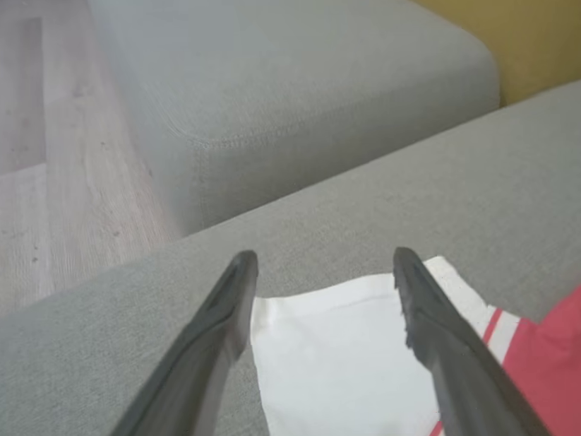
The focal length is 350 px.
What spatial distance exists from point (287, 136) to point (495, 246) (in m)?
0.277

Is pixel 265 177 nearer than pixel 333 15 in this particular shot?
Yes

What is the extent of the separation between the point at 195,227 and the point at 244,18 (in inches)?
13.64

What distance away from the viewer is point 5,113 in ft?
3.691

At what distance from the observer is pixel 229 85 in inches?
17.83

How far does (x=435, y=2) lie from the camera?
2.226 feet

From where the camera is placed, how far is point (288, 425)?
16.8 centimetres

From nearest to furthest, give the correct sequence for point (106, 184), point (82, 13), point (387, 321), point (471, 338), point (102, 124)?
point (471, 338)
point (387, 321)
point (106, 184)
point (102, 124)
point (82, 13)

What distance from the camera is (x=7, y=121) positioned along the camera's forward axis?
109.2cm

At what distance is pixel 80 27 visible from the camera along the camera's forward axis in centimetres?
158.2

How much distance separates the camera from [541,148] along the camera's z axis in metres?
0.311

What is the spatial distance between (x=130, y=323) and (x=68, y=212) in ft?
2.373

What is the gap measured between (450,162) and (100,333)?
31.1 cm

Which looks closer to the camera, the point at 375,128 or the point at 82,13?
the point at 375,128

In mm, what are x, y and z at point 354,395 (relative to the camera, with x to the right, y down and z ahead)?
(33, 91, 172)

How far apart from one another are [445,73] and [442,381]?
0.540 m

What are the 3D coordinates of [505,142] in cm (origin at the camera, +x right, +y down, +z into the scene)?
(21.6, -7.7, 32.8)

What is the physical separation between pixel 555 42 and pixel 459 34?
15.0cm

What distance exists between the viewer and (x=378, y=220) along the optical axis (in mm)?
264

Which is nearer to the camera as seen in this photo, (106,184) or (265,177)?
(265,177)

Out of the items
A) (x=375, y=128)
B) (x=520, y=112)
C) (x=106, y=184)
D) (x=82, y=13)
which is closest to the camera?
(x=520, y=112)

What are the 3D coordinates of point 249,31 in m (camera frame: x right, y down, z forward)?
(-0.061, -0.282, 0.534)

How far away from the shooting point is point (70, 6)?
178.3 centimetres
